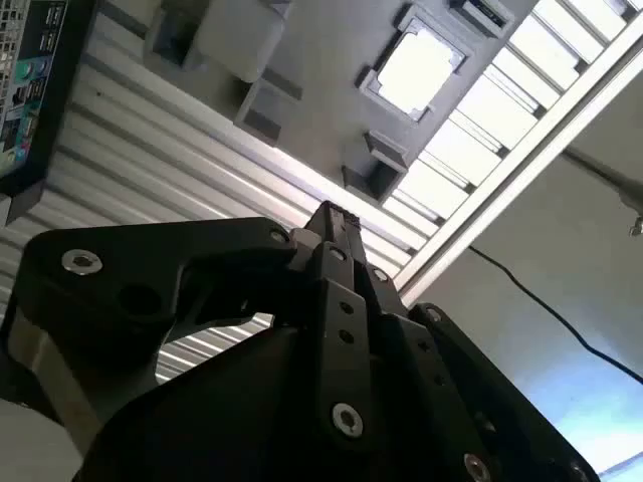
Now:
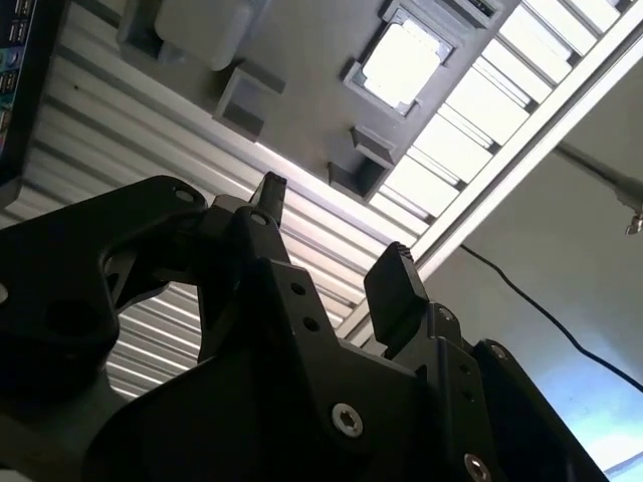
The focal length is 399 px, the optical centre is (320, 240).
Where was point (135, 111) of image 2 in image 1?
[155, 117]
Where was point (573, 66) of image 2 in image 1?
[580, 73]
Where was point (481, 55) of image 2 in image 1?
[492, 63]
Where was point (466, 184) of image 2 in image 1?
[475, 187]
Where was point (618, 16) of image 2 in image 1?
[624, 25]
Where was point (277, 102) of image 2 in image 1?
[295, 109]
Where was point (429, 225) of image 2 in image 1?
[439, 227]
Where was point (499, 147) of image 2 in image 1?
[508, 151]
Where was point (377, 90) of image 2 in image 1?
[390, 97]
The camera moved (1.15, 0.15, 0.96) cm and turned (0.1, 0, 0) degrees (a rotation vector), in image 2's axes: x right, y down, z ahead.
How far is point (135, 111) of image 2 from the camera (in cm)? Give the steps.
In image 1: (155, 117)
Lens distortion: small
With the camera's turn undone = (155, 117) rotated by (-0.1, 0, 0) degrees = (155, 118)
Disparity in x = 155 - 135 = 20 px
Pixels from centre = 155 - 320 = -165 px
Depth = (focal length × move right - pixels from centre × move ahead) / disparity = (399 × 1.15 - (-165) × 0.96) / 20 = (458.85 - (-158.4)) / 20 = 617.25 / 20 = 30.9 cm
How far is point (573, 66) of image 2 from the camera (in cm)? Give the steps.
In image 1: (580, 73)
Lens distortion: small
With the camera's turn undone = (580, 73) rotated by (-0.1, 0, 0) degrees = (580, 74)
Disparity in y = 74 - 66 = 8 px, too small to triangulate
Estimated depth ≈ 29.1 cm
